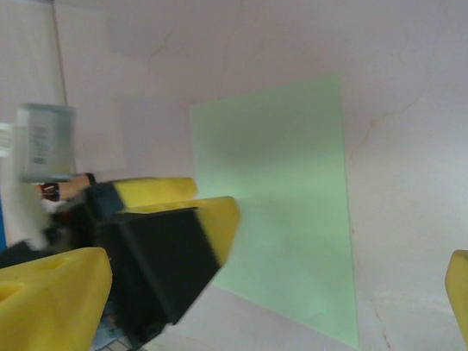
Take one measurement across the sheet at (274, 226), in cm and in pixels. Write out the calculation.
Real size ≈ 19.6 cm
Edge pixels: (265, 90), (281, 314)
Size in the image = sqrt((281 - 265)^2 + (314 - 90)^2) = 225 px
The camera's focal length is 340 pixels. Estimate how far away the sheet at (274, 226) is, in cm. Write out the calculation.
Depth = focal length * real size / size in the image = 340 * 19.6 / 225 = 29.6 cm
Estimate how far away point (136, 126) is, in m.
0.48
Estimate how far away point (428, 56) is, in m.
0.19
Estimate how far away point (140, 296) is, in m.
0.16
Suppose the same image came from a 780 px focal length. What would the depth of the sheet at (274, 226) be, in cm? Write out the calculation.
Depth = focal length * real size / size in the image = 780 * 19.6 / 225 = 67.9 cm
